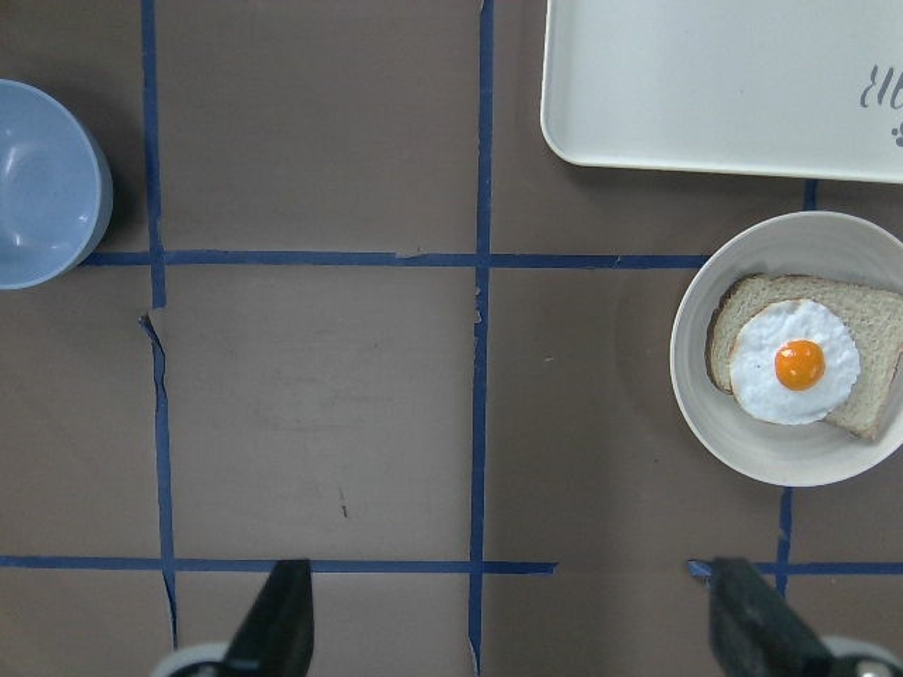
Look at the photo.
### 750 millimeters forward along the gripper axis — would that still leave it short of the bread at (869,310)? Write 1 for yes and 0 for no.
0

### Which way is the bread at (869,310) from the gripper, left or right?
Easy: right.

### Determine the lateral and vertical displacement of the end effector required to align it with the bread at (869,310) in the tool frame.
You'd move 287 millimeters to the right and 46 millimeters up.

